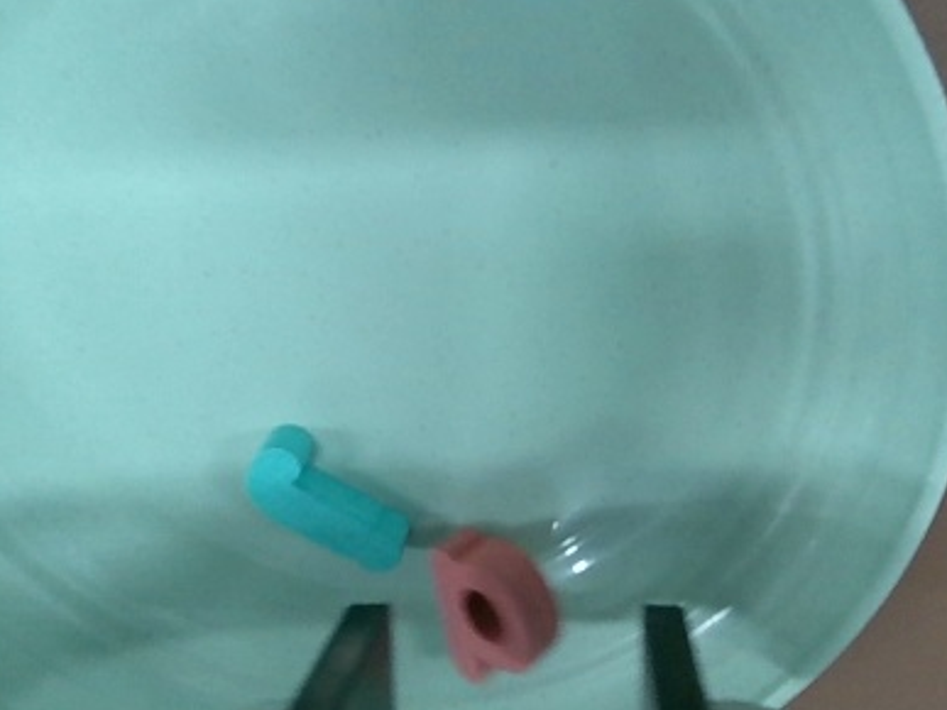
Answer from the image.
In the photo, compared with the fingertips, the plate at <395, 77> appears higher.
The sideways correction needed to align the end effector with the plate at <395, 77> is 2 cm left.
